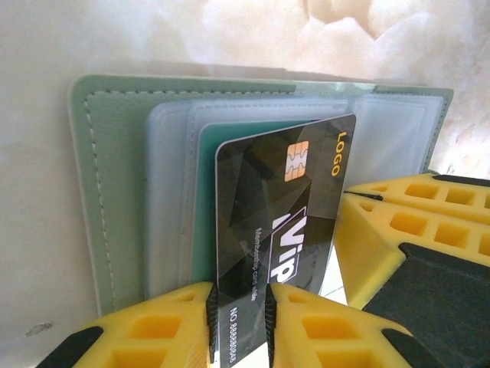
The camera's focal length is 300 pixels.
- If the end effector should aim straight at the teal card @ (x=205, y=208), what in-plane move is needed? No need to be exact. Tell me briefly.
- You'd go 1 cm left and 3 cm up.
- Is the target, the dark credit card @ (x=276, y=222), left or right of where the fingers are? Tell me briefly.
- My answer: right.
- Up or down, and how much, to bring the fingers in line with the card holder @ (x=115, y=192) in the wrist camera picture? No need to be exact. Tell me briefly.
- Move 4 cm up.
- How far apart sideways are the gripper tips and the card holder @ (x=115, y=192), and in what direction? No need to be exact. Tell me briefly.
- Maybe 3 cm left.
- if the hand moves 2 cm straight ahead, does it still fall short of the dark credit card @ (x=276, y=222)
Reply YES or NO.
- NO
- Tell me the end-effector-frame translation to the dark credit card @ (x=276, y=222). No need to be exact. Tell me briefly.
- Shift 1 cm right, 2 cm up and 1 cm forward.
